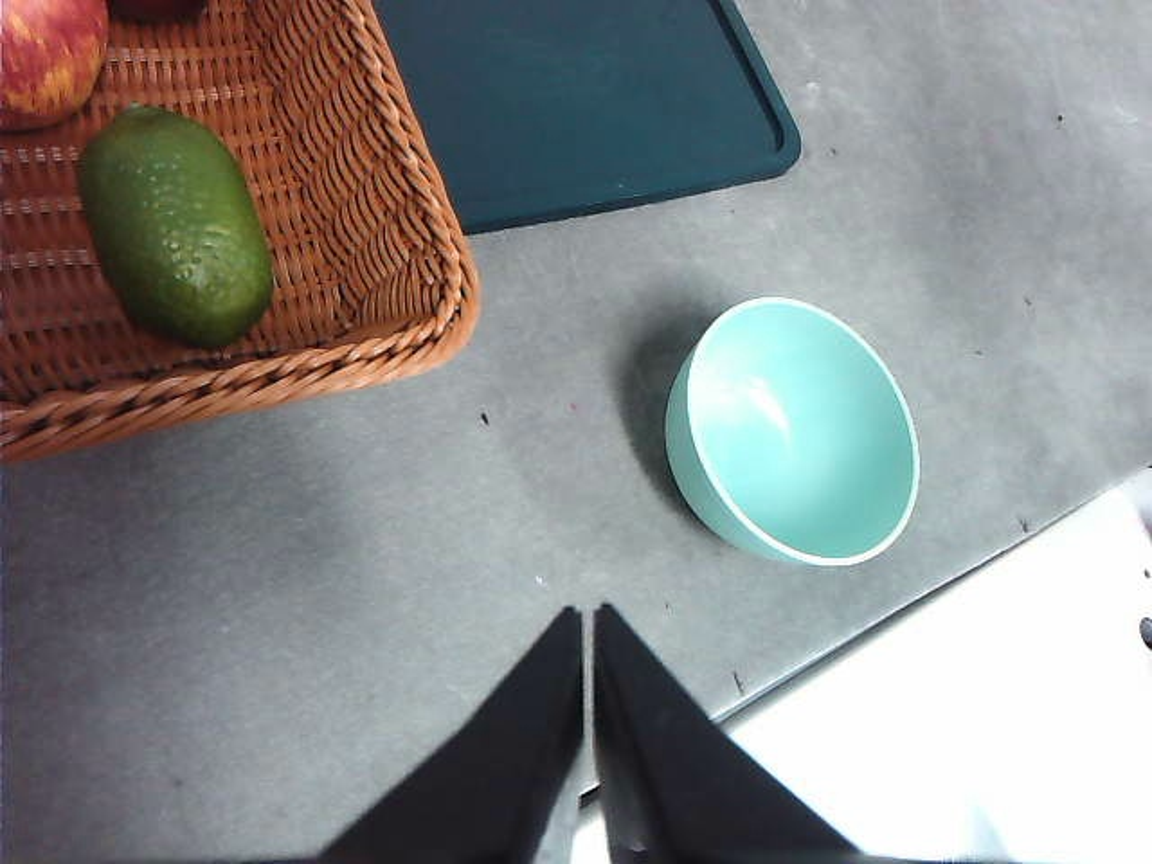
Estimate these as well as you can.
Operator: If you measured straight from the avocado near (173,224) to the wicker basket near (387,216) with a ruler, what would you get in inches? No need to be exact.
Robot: 3
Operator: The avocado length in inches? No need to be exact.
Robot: 3
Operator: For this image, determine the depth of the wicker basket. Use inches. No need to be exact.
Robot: 12
